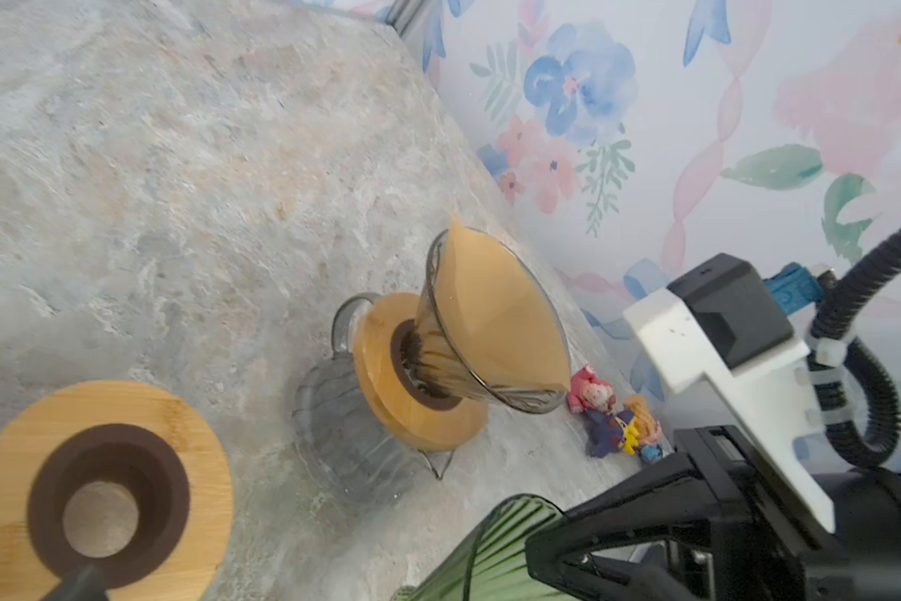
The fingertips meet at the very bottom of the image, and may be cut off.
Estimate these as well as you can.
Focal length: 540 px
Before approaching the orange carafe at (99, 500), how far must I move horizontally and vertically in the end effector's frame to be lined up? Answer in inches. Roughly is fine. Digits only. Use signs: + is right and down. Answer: (-5, 4)
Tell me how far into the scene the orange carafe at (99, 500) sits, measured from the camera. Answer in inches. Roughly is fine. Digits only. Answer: 9
